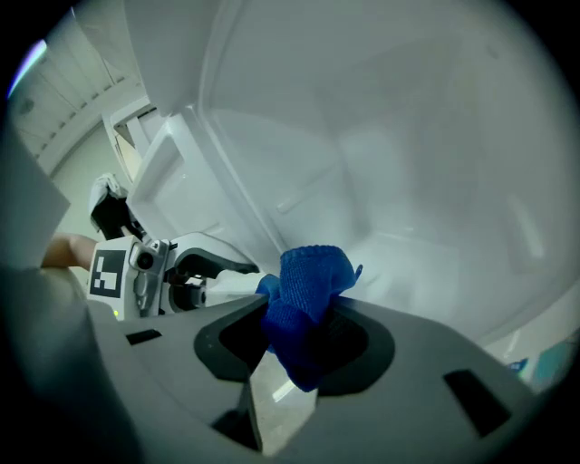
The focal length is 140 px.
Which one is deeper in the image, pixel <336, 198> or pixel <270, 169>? pixel <336, 198>
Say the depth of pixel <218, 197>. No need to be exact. about 16cm
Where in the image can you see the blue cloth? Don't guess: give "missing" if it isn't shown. <310, 289>
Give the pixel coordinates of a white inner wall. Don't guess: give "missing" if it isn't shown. <381, 137>
